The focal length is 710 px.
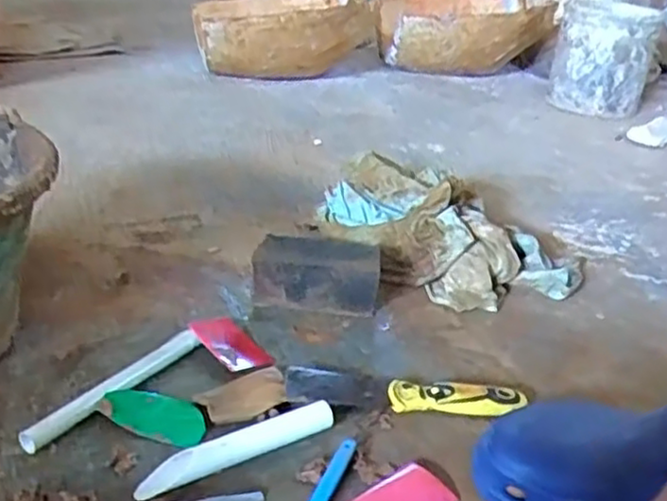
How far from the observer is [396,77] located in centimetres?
136.1

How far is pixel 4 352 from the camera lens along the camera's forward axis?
0.588 metres

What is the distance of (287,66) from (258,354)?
83.7 centimetres

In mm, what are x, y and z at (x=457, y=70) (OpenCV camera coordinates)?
(244, -353, 1385)

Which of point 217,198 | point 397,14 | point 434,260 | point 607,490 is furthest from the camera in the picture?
point 397,14

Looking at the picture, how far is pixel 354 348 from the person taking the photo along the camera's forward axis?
629mm

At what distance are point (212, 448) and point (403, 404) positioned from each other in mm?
156

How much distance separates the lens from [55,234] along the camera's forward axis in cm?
77.2

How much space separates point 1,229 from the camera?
1.613 ft

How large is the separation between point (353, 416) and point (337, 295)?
14.4cm

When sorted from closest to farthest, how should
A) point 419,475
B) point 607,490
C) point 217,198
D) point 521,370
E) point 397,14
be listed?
point 607,490 < point 419,475 < point 521,370 < point 217,198 < point 397,14

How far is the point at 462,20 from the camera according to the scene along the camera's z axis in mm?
1366

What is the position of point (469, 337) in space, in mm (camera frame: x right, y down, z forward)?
(126, 81, 655)

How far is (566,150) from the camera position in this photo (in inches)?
41.70

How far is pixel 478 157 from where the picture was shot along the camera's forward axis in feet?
3.443

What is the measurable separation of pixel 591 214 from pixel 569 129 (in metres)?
0.323

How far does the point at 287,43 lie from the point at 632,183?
0.643 meters

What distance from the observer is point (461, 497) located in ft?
1.589

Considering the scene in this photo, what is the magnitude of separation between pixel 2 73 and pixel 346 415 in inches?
47.34

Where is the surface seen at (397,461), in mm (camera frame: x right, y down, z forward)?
(46, 153, 513)

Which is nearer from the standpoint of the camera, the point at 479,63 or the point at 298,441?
the point at 298,441

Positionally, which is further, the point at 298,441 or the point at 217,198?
the point at 217,198

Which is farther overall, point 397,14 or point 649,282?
point 397,14
